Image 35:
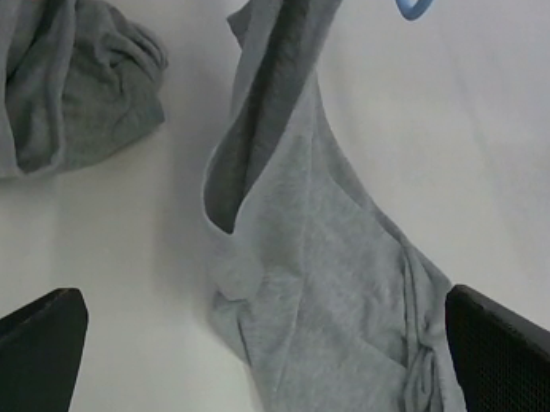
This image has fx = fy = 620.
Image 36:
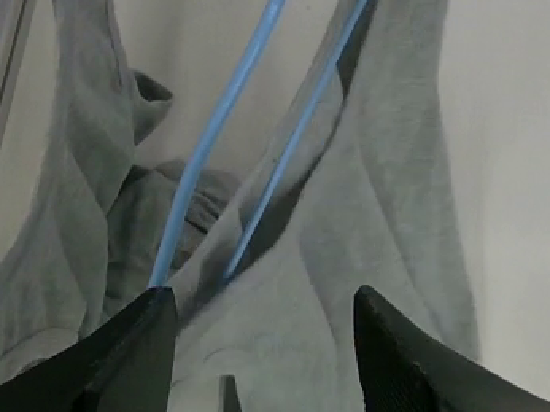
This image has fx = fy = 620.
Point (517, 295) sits 53.1 centimeters from the camera.
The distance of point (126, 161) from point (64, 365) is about 28.9 centimeters.
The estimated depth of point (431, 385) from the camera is 8.6 centimeters.
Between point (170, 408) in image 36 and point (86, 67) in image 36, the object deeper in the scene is point (170, 408) in image 36.
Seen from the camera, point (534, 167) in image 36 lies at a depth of 56.6 centimeters.
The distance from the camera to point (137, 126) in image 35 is 49.1 centimeters.
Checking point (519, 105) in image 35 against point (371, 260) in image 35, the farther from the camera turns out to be point (519, 105) in image 35.
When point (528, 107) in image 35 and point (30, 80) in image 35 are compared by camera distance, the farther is point (528, 107) in image 35.
